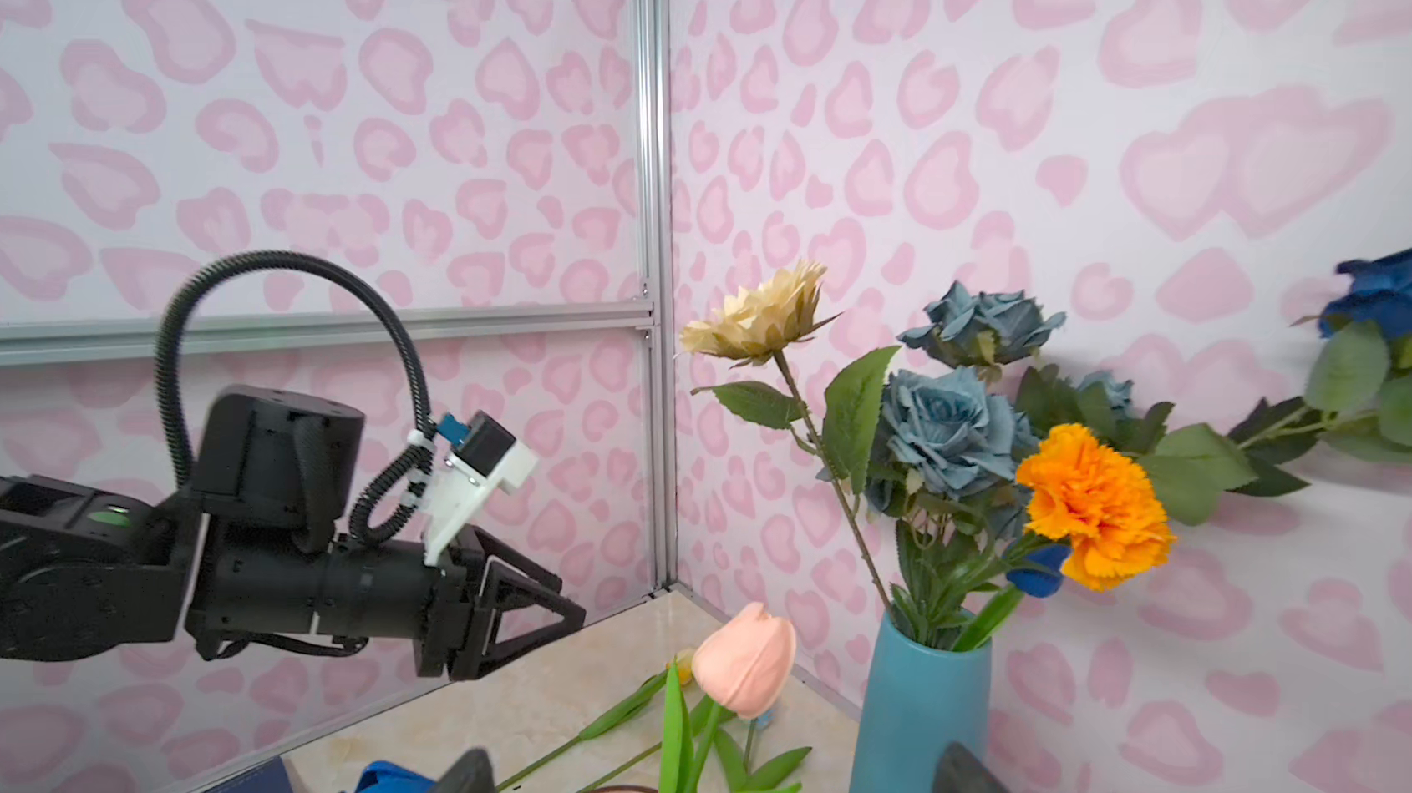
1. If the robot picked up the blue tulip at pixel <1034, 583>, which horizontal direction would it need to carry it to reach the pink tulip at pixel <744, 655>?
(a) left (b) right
a
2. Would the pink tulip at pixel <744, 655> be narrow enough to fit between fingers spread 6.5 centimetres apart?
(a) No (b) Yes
b
